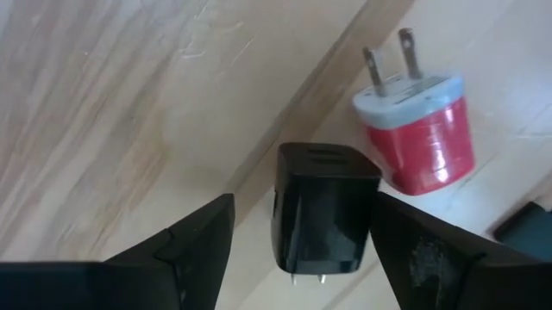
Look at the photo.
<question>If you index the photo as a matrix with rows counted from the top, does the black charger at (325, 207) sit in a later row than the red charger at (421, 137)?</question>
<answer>yes</answer>
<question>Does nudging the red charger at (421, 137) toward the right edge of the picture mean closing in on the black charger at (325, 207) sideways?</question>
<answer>no</answer>
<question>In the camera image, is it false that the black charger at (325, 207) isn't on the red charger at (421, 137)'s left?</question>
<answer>yes</answer>
